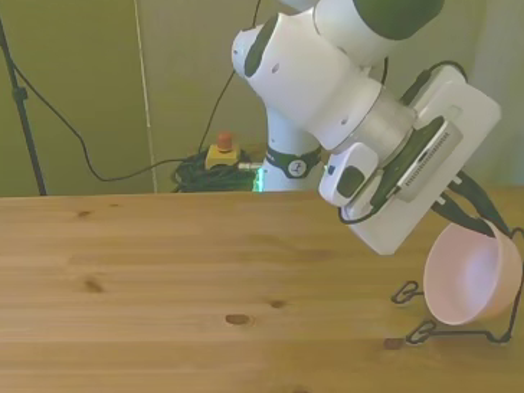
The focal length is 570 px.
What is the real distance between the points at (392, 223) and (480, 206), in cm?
9.8
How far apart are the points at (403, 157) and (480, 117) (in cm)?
9.1
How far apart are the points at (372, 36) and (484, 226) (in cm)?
23.9
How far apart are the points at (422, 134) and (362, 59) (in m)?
0.100
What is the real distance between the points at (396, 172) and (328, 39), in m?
0.155
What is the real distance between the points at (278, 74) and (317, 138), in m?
0.083
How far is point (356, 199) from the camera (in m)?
0.595
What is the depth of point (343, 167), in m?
0.588
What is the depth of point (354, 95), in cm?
56.2
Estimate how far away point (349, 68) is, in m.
0.568
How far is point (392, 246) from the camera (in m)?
0.614
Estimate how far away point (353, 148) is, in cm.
57.6
